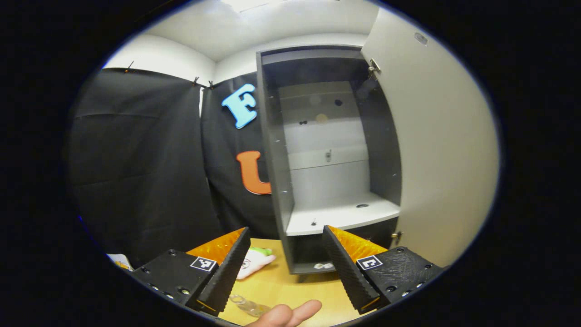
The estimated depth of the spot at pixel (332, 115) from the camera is 0.551 meters.
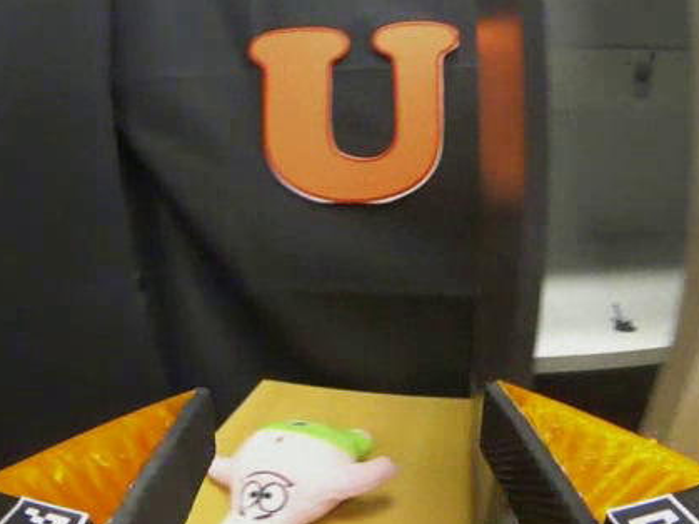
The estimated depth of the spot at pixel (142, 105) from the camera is 0.745 meters.
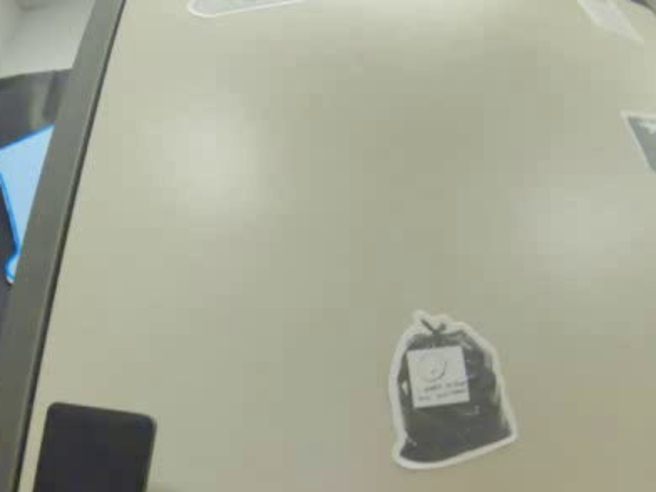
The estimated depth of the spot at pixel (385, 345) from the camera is 0.150 meters.
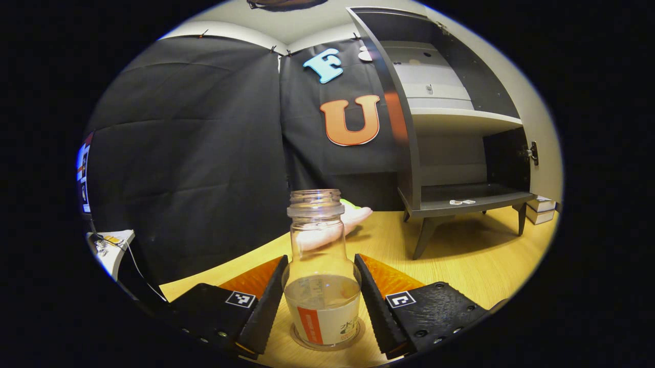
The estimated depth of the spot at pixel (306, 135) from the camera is 0.782 meters.
